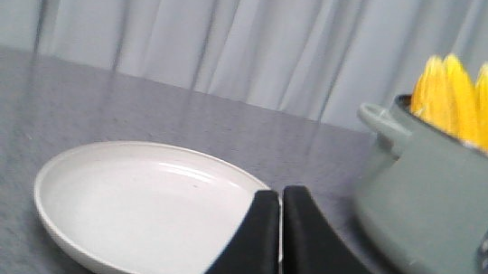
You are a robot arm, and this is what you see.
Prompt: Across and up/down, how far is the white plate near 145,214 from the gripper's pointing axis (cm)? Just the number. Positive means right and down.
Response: -10.4, 14.2

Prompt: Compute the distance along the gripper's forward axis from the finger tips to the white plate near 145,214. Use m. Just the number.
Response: 0.204

